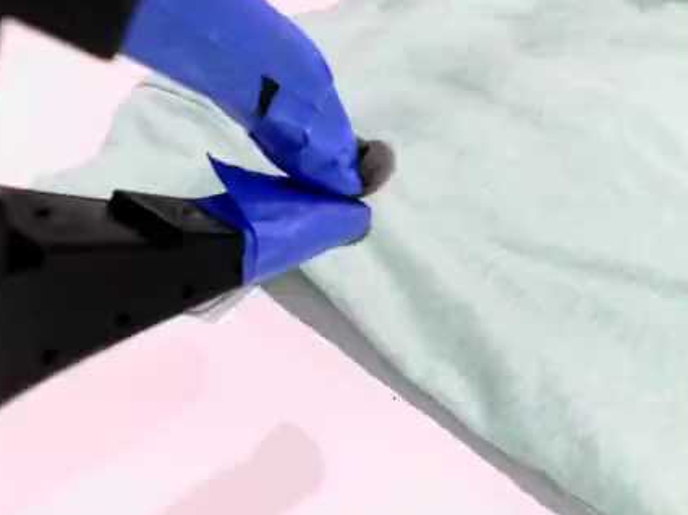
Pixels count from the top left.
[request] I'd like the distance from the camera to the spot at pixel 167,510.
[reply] That's 13.4cm.
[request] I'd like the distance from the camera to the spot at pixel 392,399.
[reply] That's 14.6cm.
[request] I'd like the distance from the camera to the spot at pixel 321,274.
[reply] That's 16.5cm.
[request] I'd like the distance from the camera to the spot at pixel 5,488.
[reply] That's 14.1cm.
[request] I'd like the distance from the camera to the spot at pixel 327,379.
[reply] That's 15.1cm.
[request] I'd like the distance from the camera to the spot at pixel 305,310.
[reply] That's 16.7cm.
